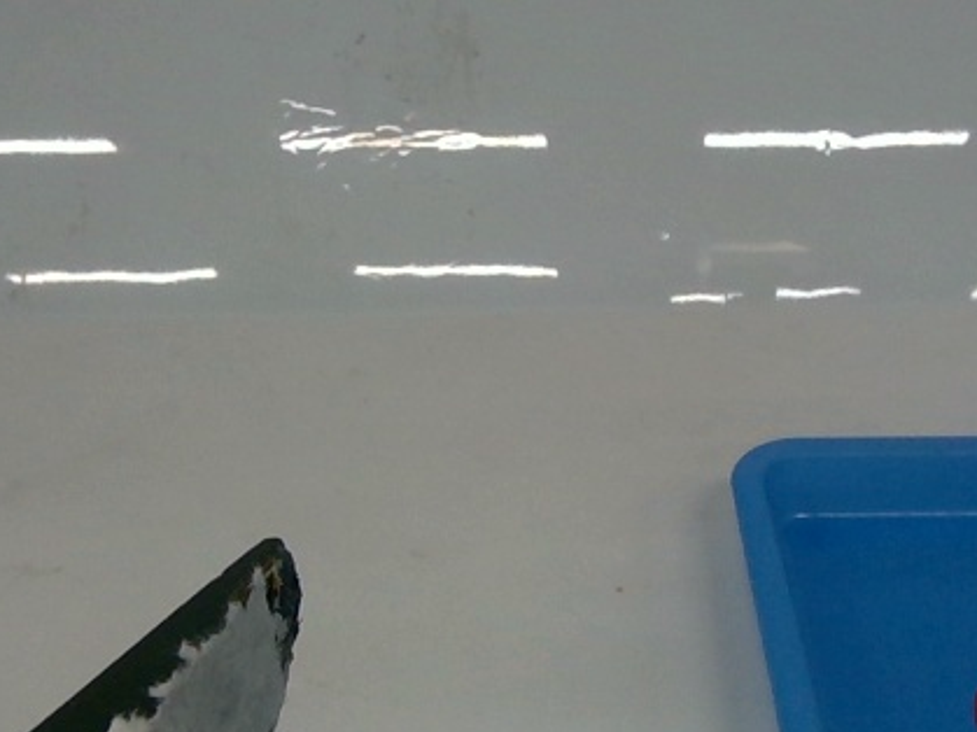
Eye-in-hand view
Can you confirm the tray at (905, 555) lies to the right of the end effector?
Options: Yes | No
Yes
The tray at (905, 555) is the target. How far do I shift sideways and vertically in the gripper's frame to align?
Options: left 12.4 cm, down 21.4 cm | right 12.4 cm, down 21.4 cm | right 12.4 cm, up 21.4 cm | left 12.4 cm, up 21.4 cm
right 12.4 cm, down 21.4 cm
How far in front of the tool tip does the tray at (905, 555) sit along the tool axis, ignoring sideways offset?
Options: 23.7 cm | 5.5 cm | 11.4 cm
23.7 cm
